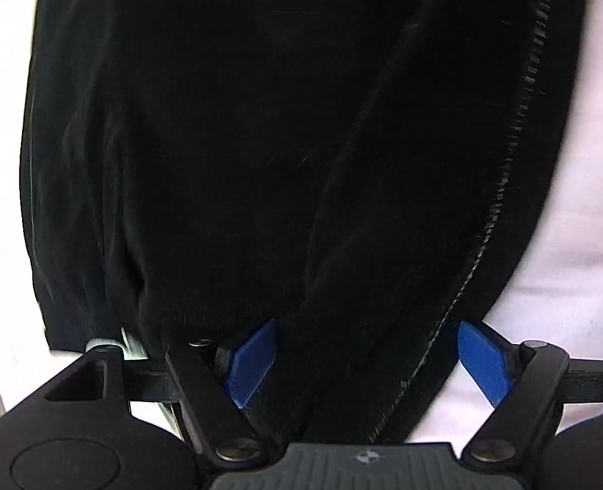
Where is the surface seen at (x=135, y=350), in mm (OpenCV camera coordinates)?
(-141, 89, 337)

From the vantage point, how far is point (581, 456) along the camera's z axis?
0.051 meters

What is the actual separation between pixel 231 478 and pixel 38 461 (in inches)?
1.30

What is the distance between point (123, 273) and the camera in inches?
12.50

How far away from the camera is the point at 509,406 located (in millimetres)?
70

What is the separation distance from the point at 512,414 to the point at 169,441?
0.060m

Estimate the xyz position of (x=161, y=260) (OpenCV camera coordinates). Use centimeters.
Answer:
(-9.1, 1.1, 27.2)

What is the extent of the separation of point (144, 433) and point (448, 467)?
0.164ft

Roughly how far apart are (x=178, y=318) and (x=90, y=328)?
17.6cm

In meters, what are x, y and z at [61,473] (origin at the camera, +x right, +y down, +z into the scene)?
(-0.039, 0.036, 0.053)

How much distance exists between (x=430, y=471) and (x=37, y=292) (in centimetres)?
50.0

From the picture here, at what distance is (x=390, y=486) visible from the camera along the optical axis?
0.180 feet

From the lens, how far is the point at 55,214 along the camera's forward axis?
14.55 inches

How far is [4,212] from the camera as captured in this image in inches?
16.81

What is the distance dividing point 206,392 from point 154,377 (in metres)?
0.019

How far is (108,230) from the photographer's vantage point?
0.318 meters

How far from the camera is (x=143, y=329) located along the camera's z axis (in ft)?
1.006

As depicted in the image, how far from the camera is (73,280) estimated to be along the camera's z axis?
37.7cm
